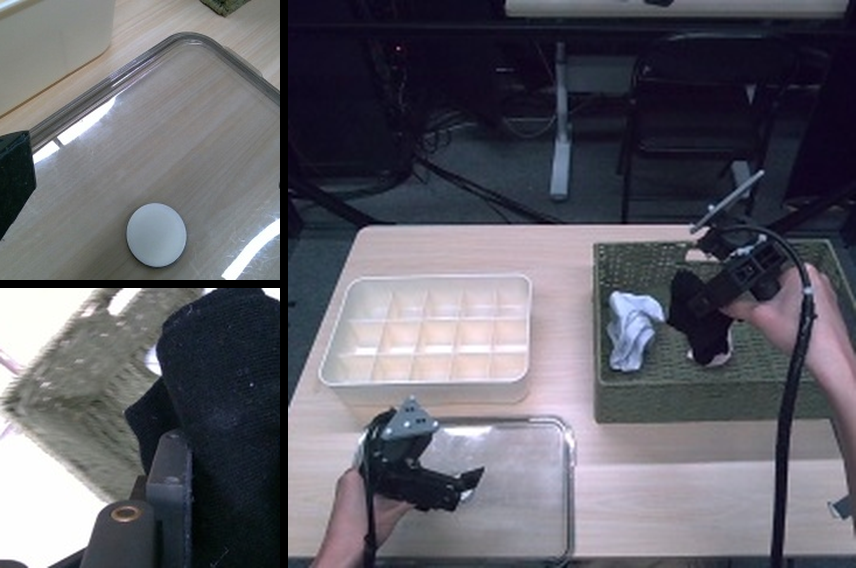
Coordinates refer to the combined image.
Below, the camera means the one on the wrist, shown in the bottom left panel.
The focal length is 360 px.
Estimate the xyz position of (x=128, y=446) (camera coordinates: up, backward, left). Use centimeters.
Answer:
(-1.6, -31.8, 0.9)

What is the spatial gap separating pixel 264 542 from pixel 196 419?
0.119 ft

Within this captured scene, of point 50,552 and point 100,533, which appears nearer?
point 100,533

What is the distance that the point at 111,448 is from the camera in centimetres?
32.0

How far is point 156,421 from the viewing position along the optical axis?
0.435ft

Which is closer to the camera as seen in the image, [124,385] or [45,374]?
[45,374]

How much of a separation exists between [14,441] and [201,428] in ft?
0.920

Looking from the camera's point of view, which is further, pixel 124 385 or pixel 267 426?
pixel 124 385

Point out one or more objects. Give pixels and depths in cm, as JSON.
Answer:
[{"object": "black sock", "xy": [242, 386], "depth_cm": 8.7}]

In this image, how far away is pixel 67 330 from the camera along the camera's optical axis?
21.9cm

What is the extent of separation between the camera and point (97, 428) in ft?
1.065

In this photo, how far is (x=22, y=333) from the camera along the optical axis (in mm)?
352

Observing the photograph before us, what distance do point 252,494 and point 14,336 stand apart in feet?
1.038

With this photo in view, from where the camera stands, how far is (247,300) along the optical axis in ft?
0.291

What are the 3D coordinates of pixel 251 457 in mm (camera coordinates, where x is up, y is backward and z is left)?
(-8, -88, -28)

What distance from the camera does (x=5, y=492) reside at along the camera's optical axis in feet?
1.115

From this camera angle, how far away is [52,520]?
1.084 ft

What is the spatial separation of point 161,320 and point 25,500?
19.9cm
